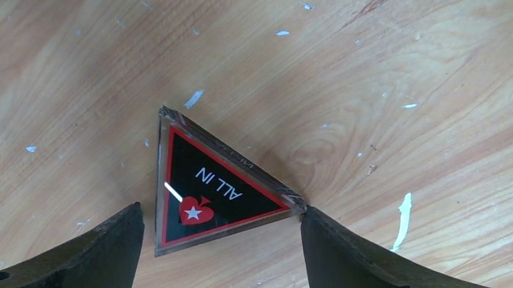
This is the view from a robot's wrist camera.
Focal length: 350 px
1. From the tips of the fingers, how far is it to the triangular marker @ (220, 197), in inches? Leave out the unit.
0.4
